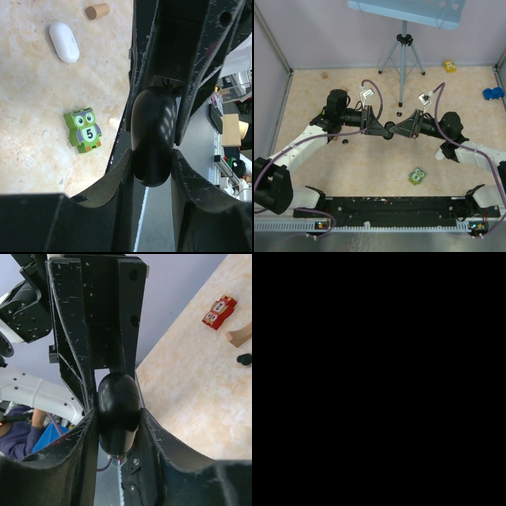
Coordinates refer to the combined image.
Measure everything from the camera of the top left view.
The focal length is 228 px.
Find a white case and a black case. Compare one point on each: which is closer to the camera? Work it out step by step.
White case: at (64, 42), depth: about 36.4 cm
Black case: at (153, 136), depth: about 11.4 cm
Comparison: 11.4 < 36.4
Closer to the camera: black case
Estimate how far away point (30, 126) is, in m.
0.316
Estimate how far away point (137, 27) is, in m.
0.143
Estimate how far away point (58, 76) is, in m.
0.370
